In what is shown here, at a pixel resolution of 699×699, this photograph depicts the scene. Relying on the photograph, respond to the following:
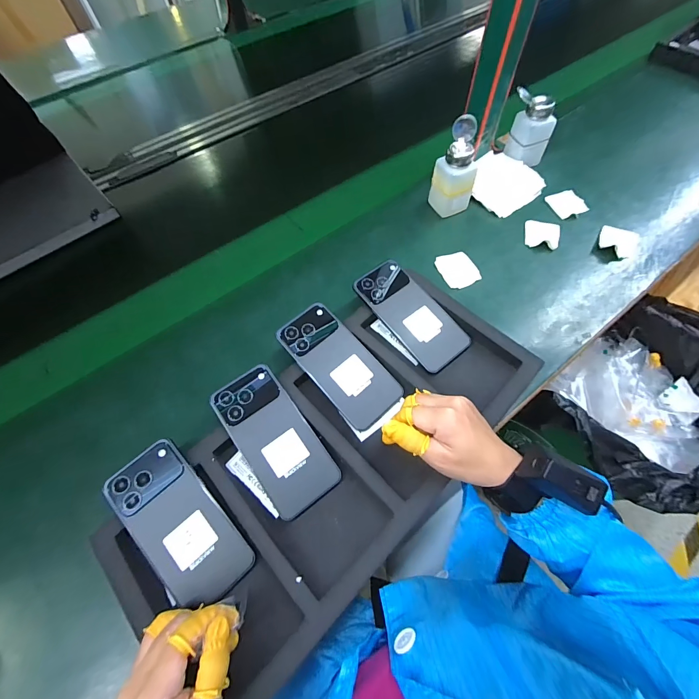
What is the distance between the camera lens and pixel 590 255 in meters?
0.513

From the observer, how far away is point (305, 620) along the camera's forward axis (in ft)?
0.960

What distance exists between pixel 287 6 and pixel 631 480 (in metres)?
2.290

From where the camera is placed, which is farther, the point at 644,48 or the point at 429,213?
the point at 644,48

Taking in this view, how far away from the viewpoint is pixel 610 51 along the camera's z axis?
34.19 inches

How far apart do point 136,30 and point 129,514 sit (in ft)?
8.211

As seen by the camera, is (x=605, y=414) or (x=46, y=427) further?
(x=605, y=414)

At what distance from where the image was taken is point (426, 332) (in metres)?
0.430

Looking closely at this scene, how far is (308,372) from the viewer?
40.0 centimetres

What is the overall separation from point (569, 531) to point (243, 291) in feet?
1.552

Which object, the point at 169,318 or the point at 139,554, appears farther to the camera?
the point at 169,318

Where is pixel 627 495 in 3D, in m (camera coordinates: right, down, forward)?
(0.399, 0.209, 0.476)

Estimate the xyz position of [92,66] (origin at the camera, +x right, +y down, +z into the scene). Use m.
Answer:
(-1.396, -1.538, 1.806)

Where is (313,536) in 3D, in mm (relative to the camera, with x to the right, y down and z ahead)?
(-37, 188, 334)

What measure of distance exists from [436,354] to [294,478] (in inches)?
8.85

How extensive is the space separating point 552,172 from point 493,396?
1.520 feet

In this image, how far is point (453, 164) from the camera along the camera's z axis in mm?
500

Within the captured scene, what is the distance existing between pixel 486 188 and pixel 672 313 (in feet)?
1.411

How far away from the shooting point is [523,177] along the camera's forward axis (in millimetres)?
572

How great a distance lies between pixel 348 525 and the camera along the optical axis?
0.336 m

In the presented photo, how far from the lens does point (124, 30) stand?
172.3cm

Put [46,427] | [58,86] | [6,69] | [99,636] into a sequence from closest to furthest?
[99,636] < [46,427] < [6,69] < [58,86]

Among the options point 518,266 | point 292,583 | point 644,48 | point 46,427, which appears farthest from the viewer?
point 644,48
